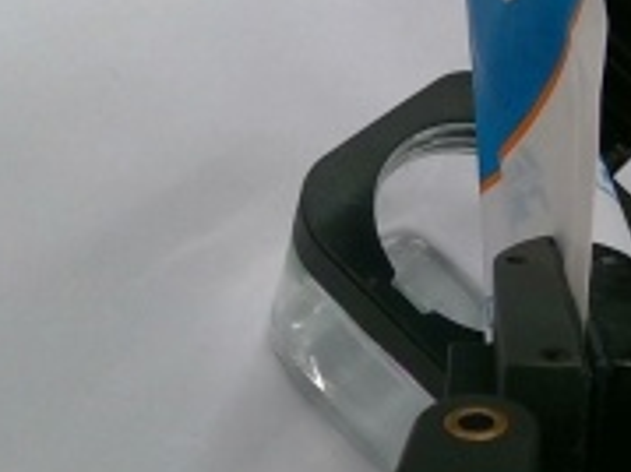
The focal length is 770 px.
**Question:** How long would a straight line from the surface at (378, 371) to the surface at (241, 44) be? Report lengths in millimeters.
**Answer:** 158 mm

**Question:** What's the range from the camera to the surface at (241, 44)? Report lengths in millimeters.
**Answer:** 296 mm

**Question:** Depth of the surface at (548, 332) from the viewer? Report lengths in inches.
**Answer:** 3.2 in

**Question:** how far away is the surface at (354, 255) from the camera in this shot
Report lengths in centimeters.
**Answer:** 16.5 cm

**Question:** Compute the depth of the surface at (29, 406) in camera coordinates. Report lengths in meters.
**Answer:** 0.222 m

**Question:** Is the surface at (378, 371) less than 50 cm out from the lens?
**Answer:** yes

